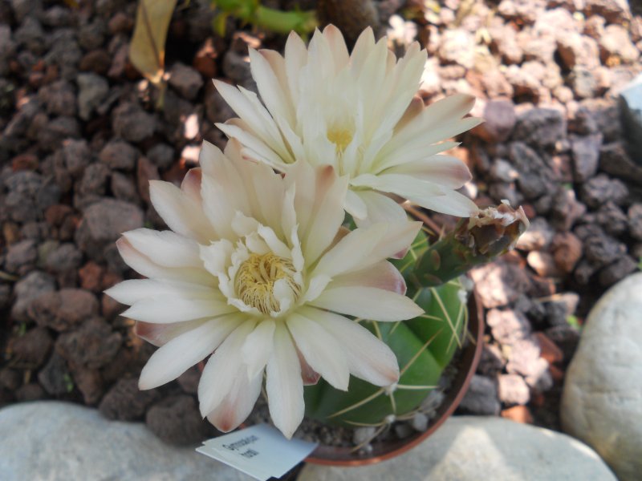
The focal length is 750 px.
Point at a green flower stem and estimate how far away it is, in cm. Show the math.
Location: (469, 245)
Opposite edges: (411, 280), (523, 212)
Apparent span = sqrt((523 - 411)^2 + (280 - 212)^2) = 131 px
True span: about 3.0 cm
Distance = focal length * true span / apparent span = 750 * 3.0 / 131 = 17.2 cm
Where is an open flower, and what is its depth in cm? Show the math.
Location: (261, 287)
Opposite edges: (119, 244), (420, 313)
Apparent span = sqrt((420 - 119)^2 + (313 - 244)^2) = 309 px
True span: about 6.7 cm
Distance = focal length * true span / apparent span = 750 * 6.7 / 309 = 16.3 cm
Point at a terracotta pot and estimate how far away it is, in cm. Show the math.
Location: (441, 412)
Opposite edges: (332, 465), (483, 333)
Apparent span = sqrt((483 - 332)^2 + (465 - 333)^2) = 201 px
True span: about 6.7 cm
Distance = focal length * true span / apparent span = 750 * 6.7 / 201 = 25.0 cm
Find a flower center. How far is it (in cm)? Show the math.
Location: (264, 280)
Opposite edges: (238, 296), (292, 264)
Apparent span = sqrt((292 - 238)^2 + (296 - 264)^2) = 63 px
True span: about 1.4 cm
Distance = focal length * true span / apparent span = 750 * 1.4 / 63 = 16.7 cm
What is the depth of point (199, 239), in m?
0.170
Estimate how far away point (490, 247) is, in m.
0.166
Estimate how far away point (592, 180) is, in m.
0.349
